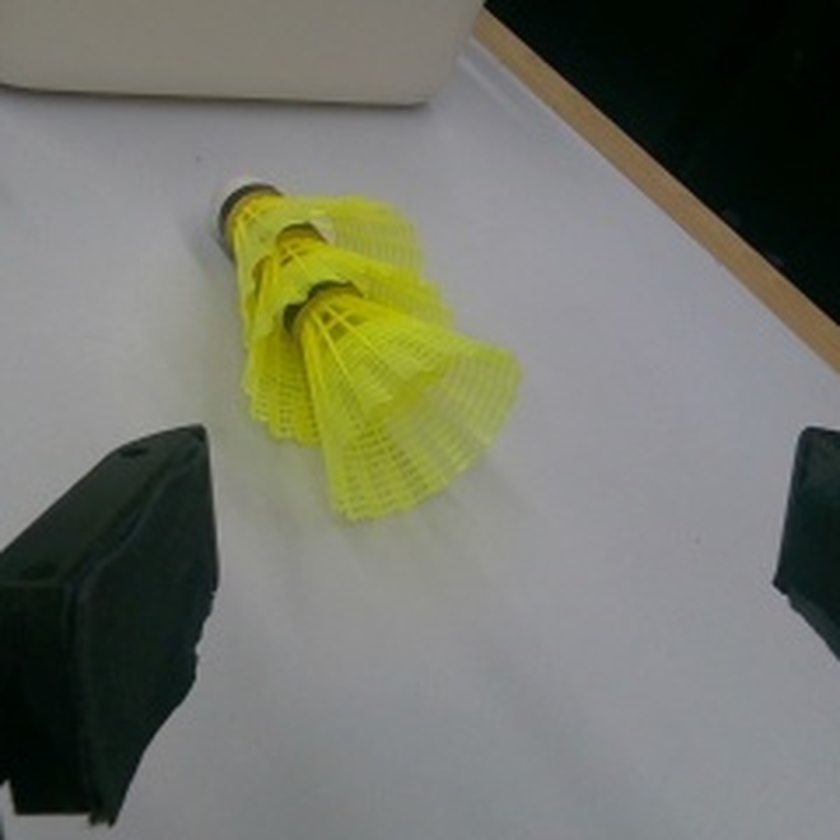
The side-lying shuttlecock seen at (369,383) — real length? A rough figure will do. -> About 12 centimeters.
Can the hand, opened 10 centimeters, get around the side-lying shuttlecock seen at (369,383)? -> Yes.
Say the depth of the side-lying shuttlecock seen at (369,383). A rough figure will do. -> About 20 centimeters.
